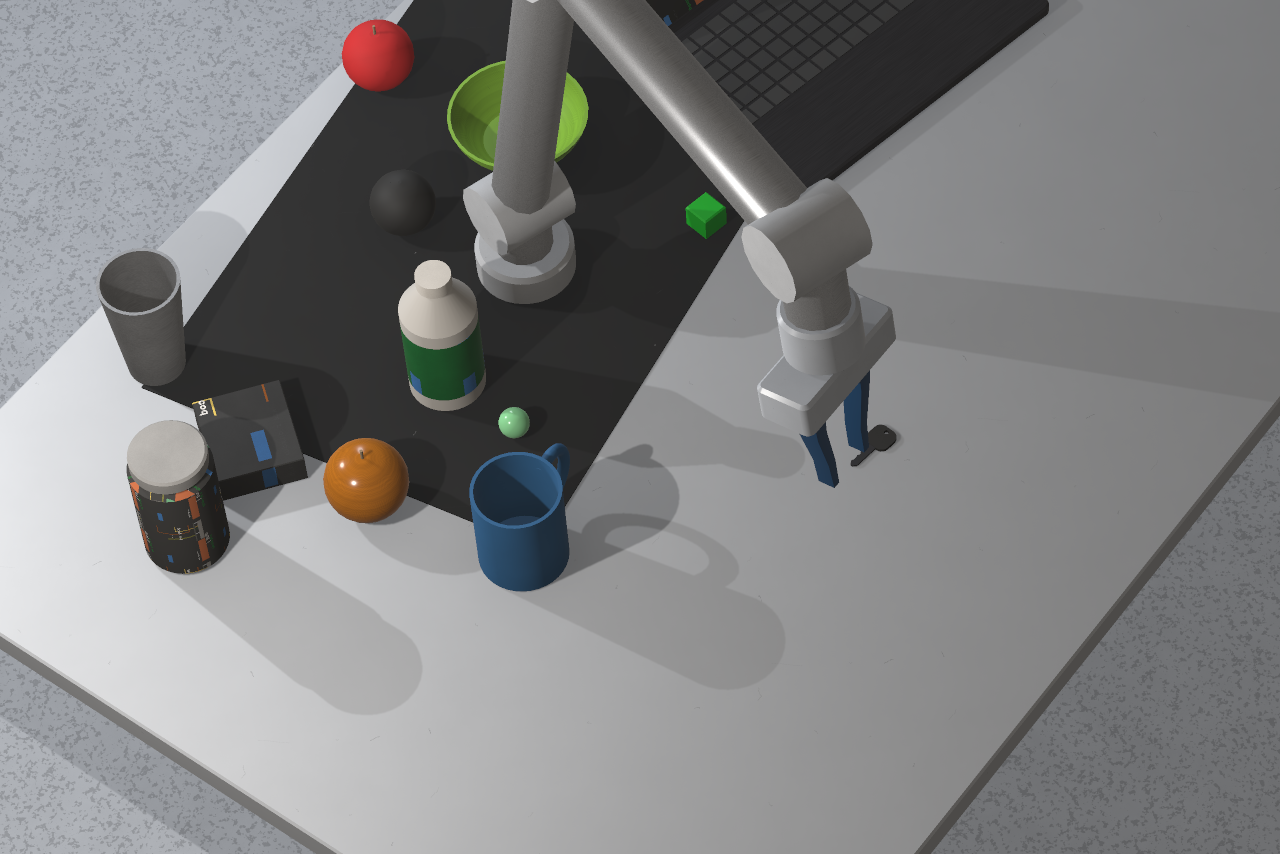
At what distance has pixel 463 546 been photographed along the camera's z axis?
11.803 feet

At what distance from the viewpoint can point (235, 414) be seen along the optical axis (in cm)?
364.9

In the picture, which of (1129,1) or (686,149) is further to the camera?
(1129,1)

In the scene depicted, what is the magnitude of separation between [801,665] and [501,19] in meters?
0.731

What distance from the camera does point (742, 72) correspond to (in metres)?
3.856

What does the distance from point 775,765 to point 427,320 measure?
18.39 inches

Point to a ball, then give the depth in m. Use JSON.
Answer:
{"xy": [514, 422], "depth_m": 3.637}

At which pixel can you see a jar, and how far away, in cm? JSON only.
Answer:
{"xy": [177, 497], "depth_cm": 350.4}

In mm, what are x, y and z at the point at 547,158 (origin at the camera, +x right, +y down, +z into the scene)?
(-75, -218, 3580)

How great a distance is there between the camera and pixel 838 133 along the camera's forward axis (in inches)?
150.08

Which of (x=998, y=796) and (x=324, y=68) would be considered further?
(x=324, y=68)

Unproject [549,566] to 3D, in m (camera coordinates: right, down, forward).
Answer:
(-0.073, 0.112, 3.552)

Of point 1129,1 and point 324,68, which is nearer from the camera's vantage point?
point 1129,1

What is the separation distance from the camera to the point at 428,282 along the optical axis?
3572mm

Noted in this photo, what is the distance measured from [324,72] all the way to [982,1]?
40.97 inches

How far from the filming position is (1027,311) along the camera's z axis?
3.708 meters

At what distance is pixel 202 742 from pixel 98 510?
0.247 m

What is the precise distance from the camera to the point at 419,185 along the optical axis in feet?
12.306

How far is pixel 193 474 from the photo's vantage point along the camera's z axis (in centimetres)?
349.6
